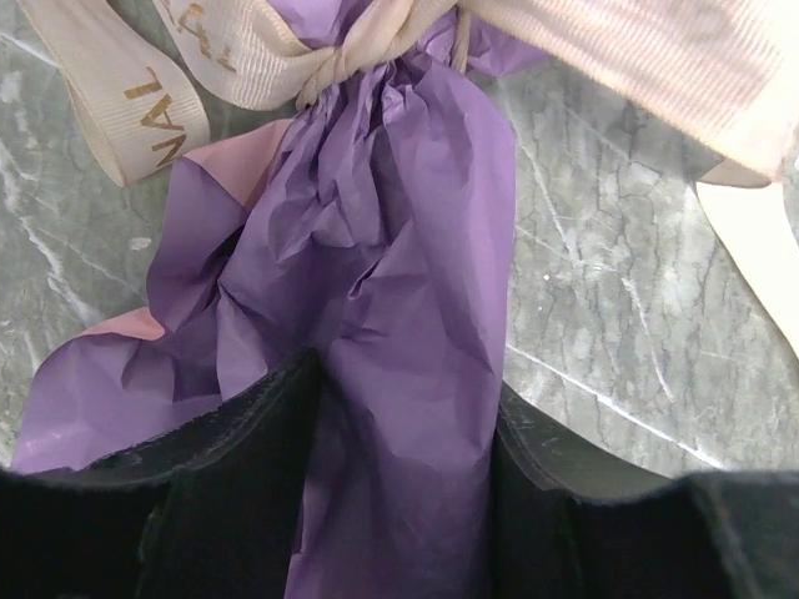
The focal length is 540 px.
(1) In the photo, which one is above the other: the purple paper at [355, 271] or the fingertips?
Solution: The purple paper at [355, 271] appears above the fingertips in the photo.
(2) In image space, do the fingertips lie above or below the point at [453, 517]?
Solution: The fingertips appear above the point at [453, 517] in the photo.
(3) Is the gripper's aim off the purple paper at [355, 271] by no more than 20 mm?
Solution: Nope
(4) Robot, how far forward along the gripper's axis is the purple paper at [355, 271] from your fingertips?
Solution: 7 mm ahead.
